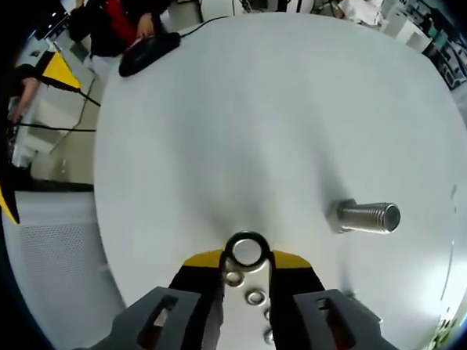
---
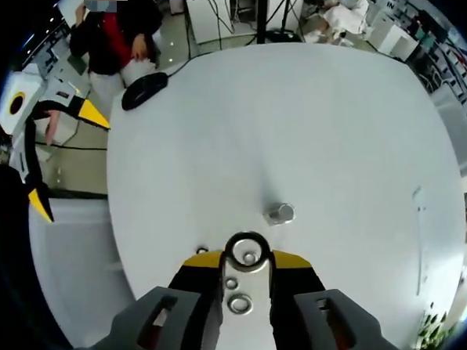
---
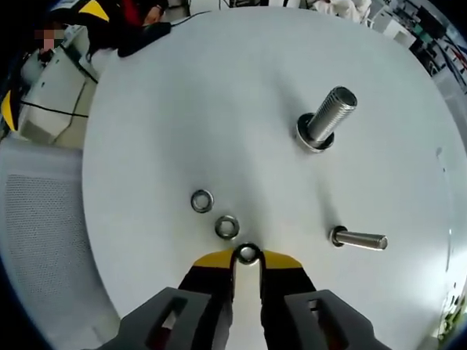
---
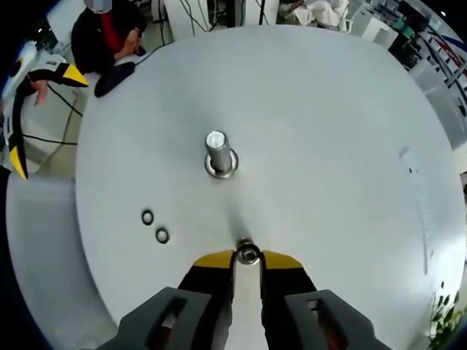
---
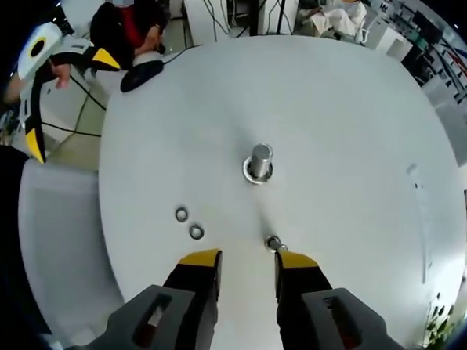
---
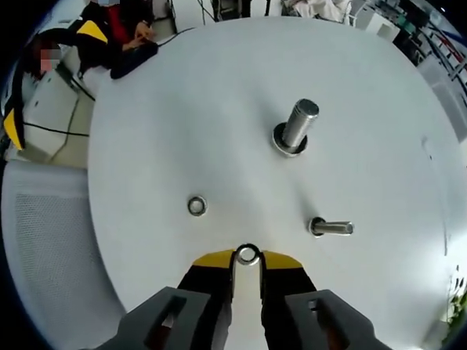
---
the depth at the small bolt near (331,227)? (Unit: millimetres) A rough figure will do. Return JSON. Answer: {"estimate_mm": 114}
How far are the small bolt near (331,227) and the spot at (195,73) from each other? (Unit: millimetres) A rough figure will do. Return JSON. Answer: {"estimate_mm": 260}
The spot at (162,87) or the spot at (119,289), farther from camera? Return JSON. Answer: {"estimate": "spot at (162,87)"}
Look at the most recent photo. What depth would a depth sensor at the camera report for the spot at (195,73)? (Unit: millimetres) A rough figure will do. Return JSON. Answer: {"estimate_mm": 214}
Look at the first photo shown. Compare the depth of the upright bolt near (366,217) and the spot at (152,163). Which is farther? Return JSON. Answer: {"estimate": "spot at (152,163)"}
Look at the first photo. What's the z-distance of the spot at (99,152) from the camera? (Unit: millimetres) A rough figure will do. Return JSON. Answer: {"estimate_mm": 175}
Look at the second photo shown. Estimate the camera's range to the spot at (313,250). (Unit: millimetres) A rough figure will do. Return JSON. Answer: {"estimate_mm": 196}
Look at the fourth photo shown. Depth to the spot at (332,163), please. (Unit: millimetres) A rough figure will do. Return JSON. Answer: {"estimate_mm": 192}
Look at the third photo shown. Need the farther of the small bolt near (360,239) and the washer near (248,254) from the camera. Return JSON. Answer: {"estimate": "washer"}
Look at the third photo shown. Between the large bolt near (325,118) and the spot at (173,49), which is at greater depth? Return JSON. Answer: {"estimate": "spot at (173,49)"}
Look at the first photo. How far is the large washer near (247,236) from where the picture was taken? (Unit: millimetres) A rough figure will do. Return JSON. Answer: {"estimate_mm": 128}
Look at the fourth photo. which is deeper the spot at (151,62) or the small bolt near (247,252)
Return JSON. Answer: {"estimate": "spot at (151,62)"}
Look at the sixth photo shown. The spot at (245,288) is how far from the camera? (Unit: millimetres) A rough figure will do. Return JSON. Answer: {"estimate_mm": 137}
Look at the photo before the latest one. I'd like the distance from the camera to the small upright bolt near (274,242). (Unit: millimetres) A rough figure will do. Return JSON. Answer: {"estimate_mm": 181}
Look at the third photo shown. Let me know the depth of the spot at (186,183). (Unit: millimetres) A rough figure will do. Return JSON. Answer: {"estimate_mm": 140}
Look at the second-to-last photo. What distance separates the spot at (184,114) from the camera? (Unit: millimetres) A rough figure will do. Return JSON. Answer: {"estimate_mm": 252}
